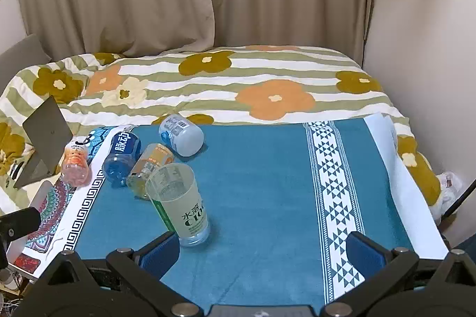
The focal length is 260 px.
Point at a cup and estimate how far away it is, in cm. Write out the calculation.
Pixel: (172, 189)
Opposite edges: (157, 211), (201, 198)
Apparent size = √((201 − 157)² + (211 − 198)²) = 46 px
True size ≈ 5.6 cm
Depth = focal length × true size ÷ apparent size = 260 × 5.6 ÷ 46 = 31.7 cm
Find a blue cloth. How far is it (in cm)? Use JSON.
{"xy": [269, 250], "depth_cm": 34.7}
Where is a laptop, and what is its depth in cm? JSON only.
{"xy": [47, 130], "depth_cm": 68.6}
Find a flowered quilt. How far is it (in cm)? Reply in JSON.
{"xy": [251, 84], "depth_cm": 100.7}
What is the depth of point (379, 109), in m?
0.813
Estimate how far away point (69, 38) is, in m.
1.169
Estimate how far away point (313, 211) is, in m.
0.390
